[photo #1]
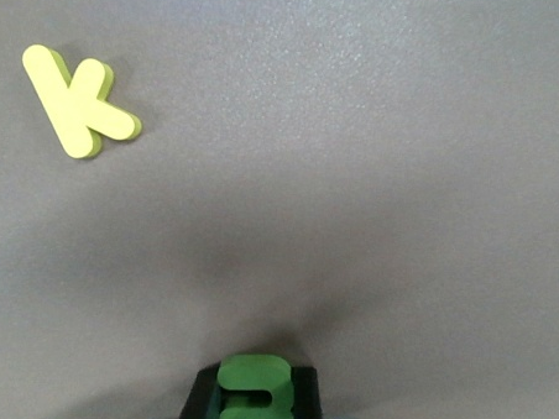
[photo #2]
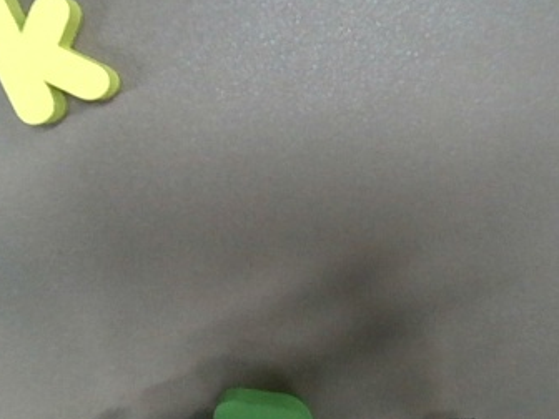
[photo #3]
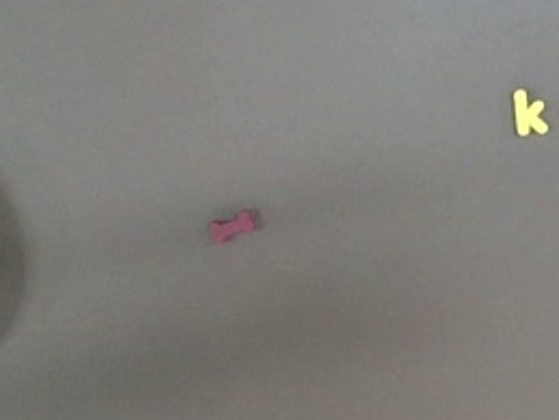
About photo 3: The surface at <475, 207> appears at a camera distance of 612 mm.
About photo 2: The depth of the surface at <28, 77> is 141 mm.
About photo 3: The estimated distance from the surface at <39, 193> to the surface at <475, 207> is 324 mm.
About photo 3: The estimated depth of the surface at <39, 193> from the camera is 659 mm.
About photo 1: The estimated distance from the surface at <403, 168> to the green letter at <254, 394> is 85 mm.
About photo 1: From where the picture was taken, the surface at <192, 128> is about 145 mm away.
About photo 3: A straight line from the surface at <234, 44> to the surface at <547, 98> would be 230 mm long.
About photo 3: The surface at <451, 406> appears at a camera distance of 643 mm.
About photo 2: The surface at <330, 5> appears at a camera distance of 141 mm.
